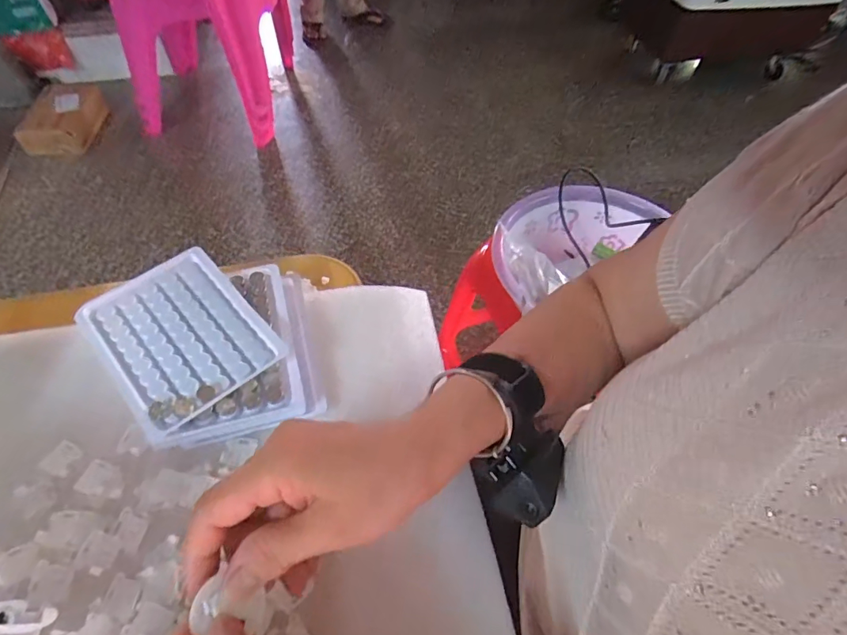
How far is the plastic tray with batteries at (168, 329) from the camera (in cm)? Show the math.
Endpoints: (137, 276), (223, 398)
Physical span ≈ 10.5 cm
Span in pixels = √((223 − 137)² + (398 − 276)²) = 149 px
Focal length ≈ 480 px
Distance = focal length × physical span ÷ span in pixels = 480 × 10.5 ÷ 149 = 33.8 cm
